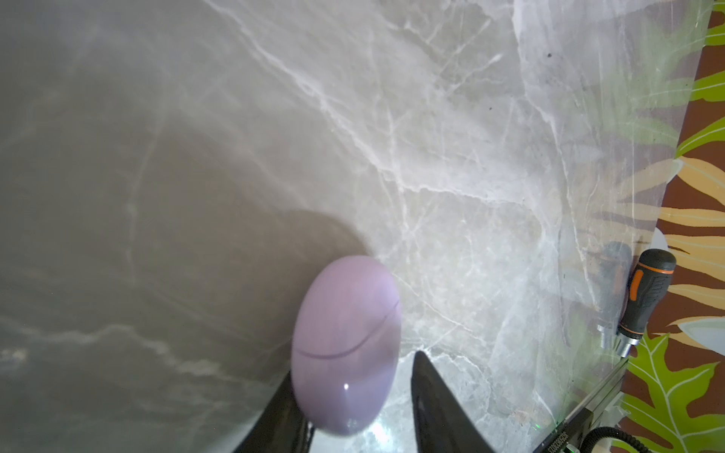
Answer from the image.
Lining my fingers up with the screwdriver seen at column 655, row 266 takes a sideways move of 38.2 centimeters to the right.
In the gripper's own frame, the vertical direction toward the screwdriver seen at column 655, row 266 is down.
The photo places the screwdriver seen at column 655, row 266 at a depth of 33.0 centimeters.
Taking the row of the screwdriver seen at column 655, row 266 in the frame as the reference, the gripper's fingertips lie below it.
